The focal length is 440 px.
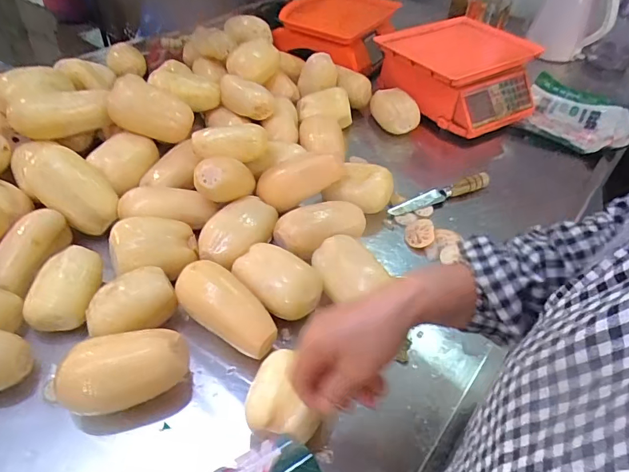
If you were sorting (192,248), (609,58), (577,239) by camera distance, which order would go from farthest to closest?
(609,58)
(192,248)
(577,239)

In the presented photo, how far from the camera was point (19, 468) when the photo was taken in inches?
17.10

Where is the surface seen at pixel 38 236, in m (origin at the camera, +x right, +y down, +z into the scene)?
(-0.366, 0.000, 0.585)

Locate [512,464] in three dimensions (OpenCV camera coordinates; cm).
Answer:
(8.3, 9.6, 18.5)

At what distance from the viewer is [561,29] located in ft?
3.65

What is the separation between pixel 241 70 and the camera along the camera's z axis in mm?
979

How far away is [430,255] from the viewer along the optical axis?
0.67 metres

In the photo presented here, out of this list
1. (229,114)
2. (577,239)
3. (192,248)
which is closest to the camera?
(577,239)

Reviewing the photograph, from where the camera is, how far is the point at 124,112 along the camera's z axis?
750 millimetres

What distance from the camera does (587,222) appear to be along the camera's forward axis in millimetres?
360

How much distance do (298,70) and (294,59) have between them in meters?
0.02

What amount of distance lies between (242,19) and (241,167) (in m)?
0.65

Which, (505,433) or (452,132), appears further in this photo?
(452,132)

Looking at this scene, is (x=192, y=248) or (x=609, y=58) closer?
(x=192, y=248)

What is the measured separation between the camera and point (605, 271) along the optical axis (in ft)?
0.72

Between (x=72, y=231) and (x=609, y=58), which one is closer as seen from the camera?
(x=72, y=231)

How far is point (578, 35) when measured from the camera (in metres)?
1.14

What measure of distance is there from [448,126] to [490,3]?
58.3 cm

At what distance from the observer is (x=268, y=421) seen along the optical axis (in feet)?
1.38

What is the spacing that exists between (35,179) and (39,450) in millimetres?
357

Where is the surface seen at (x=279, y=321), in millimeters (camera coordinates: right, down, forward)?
(-44, 107, 556)

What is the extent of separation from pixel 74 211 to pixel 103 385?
11.92 inches

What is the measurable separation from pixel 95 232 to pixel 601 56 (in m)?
1.32
